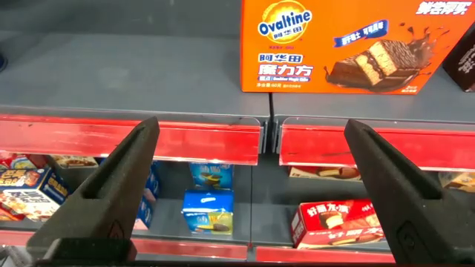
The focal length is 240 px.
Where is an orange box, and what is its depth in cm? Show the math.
Pixel: (349, 44)
Endpoints: (240, 47), (454, 47)
Size in the image = 454 - 240 = 214 px
Actual size ≈ 18.0 cm
Distance = focal length · actual size / size in the image = 240 · 18.0 / 214 = 20.2 cm
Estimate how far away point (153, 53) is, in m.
0.29
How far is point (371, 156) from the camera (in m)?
0.10
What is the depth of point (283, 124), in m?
0.22
